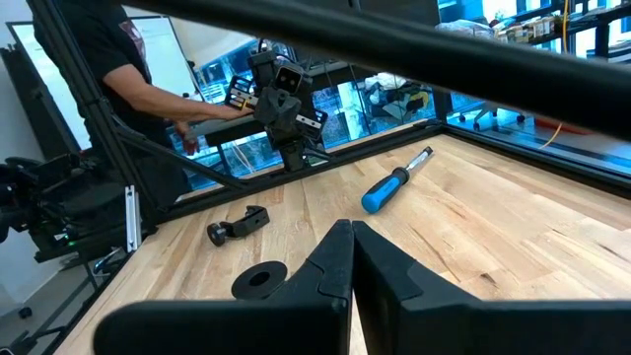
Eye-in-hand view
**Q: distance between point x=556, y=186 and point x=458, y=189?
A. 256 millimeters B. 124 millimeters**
B

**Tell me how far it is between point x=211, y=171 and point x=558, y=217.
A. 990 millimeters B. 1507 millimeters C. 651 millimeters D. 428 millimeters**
C

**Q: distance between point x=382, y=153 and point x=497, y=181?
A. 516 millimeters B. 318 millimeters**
B

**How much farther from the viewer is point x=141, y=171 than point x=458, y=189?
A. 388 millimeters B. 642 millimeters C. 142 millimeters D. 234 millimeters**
D

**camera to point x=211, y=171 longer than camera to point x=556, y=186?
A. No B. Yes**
B

